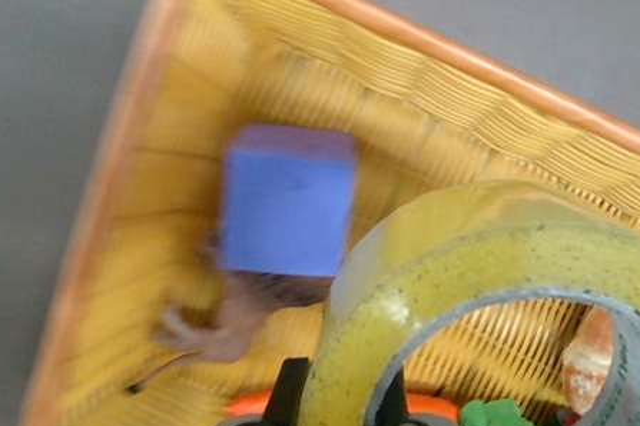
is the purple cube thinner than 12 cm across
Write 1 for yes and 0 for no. 1
